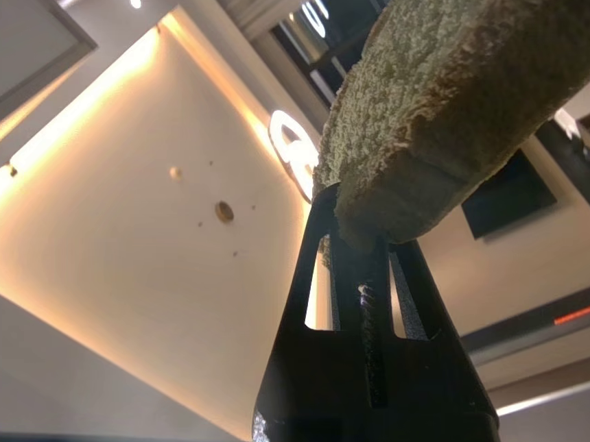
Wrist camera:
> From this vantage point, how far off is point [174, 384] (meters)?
2.27
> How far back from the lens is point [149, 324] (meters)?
2.33
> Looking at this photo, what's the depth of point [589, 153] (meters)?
3.38
